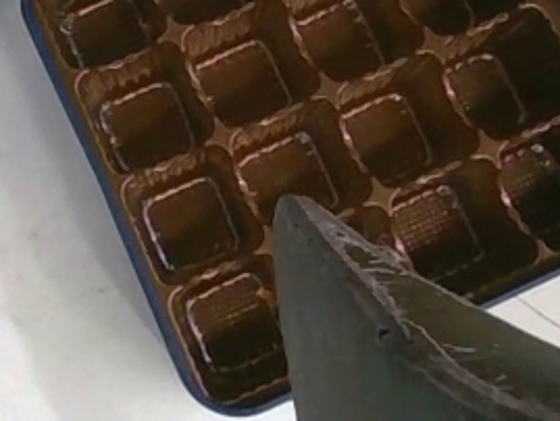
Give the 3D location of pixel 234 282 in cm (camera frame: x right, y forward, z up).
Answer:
(-2.0, 36.5, -2.8)

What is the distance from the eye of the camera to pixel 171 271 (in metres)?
0.35

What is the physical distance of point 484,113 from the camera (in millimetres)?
378

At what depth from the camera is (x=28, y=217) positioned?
0.37 metres

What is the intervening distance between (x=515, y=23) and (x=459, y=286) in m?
0.10

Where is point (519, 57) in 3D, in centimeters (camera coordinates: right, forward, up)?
(9.2, 36.8, 6.1)

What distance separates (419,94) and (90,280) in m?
0.15

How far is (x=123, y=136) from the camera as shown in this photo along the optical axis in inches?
14.46

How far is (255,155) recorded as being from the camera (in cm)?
36.1

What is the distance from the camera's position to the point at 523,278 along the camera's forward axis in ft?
1.10

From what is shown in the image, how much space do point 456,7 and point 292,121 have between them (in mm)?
93

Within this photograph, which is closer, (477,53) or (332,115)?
(332,115)

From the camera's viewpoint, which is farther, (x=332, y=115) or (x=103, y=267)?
(x=103, y=267)

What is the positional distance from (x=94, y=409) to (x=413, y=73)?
0.600ft

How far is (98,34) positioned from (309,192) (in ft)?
0.36

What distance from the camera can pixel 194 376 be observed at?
318 millimetres

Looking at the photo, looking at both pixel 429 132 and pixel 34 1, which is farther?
pixel 429 132

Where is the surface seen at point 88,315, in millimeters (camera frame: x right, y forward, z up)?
(-79, 366, -43)

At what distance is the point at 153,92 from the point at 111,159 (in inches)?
1.94

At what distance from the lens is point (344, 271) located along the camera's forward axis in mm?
111

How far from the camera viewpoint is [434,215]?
36.9 centimetres
